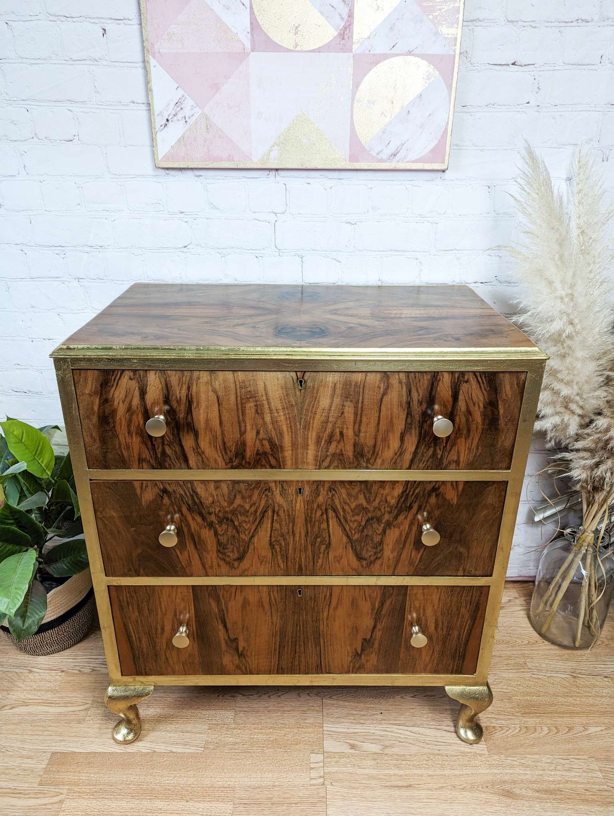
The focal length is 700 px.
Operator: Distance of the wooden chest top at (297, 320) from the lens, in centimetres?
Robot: Estimated at 122.6 cm.
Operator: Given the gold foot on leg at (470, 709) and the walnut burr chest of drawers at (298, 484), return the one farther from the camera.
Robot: It would be the gold foot on leg.
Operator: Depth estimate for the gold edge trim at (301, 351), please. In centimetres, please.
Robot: It's about 108.6 cm away.
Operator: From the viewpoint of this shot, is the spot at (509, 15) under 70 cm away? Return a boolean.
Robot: False
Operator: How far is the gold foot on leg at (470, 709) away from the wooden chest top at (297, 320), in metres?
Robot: ~0.829 m
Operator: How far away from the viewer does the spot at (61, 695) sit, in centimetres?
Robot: 147.9 cm.
